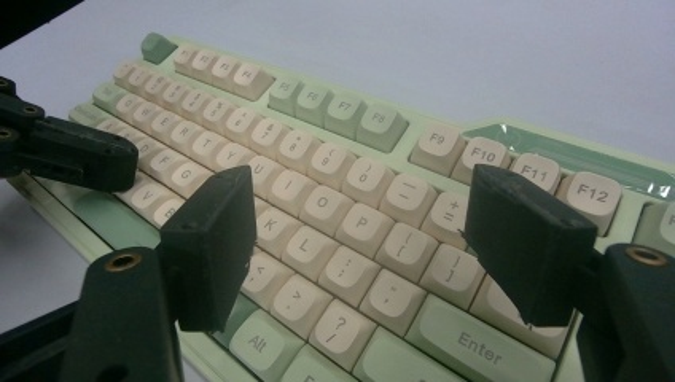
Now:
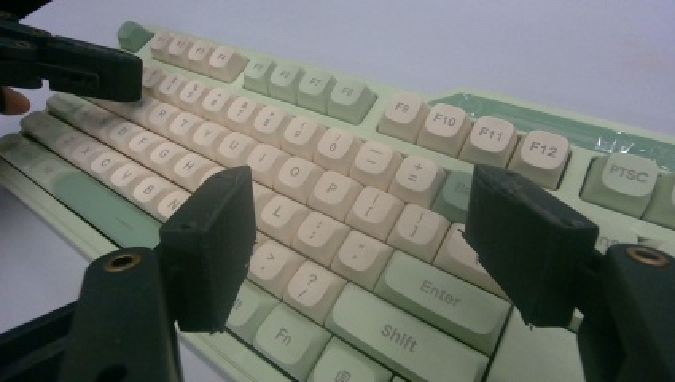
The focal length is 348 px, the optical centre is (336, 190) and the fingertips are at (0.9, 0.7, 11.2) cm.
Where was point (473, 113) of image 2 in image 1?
[512, 147]
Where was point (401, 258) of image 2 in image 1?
[436, 304]
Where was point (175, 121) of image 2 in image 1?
[198, 140]
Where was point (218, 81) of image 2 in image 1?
[243, 99]
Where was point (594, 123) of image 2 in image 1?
[645, 163]
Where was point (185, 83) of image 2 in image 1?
[209, 100]
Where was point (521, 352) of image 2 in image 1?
out of view
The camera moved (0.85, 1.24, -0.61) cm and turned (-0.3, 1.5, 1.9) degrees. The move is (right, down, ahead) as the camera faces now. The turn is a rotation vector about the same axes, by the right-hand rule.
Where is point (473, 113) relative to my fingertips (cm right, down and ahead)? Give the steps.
In image 1: (512, 147)
Lens distortion: small
With the camera's turn undone = (512, 147) rotated by (0.3, -1.5, -1.9) degrees = (499, 140)
Parallax in y = 140 - 113 = 27 px
Pixels from centre = 140 - 190 = -50 px
Depth = (focal length * move down - pixels from centre * move ahead) / parallax = (348 * 1.24 - (-50) * (-0.61)) / 27 = (431.52 - 30.5) / 27 = 401.02 / 27 = 14.9 cm
Right of the camera = (x - centre x) * depth / focal length = (473 - 336) * 14.9 / 348 = 5.9 cm
Down from the camera = (y - centre y) * depth / focal length = (113 - 190) * 14.9 / 348 = -3.3 cm
From the fingertips = (right, down, depth) - fingertips = (5.9, -3.3, 14.9) - (0.9, 0.7, 11.2) = (5.0, -4.0, 3.7) cm
Would closing now pinch that exact spot? no
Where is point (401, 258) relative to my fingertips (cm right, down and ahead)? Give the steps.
In image 1: (436, 304)
Lens distortion: small
With the camera's turn undone = (436, 304) rotated by (0.3, -1.5, -1.9) degrees = (430, 298)
Parallax in y = 298 - 258 = 40 px
Pixels from centre = 298 - 190 = 108 px
Depth = (focal length * move down - pixels from centre * move ahead) / parallax = (348 * 1.24 - 108 * (-0.61)) / 40 = (431.52 - (-65.88)) / 40 = 497.4 / 40 = 12.4 cm
Right of the camera = (x - centre x) * depth / focal length = (401 - 336) * 12.4 / 348 = 2.3 cm
Down from the camera = (y - centre y) * depth / focal length = (258 - 190) * 12.4 / 348 = 2.4 cm
From the fingertips = (right, down, depth) - fingertips = (2.3, 2.4, 12.4) - (0.9, 0.7, 11.2) = (1.4, 1.7, 1.2) cm
Would closing now pinch that exact spot? no
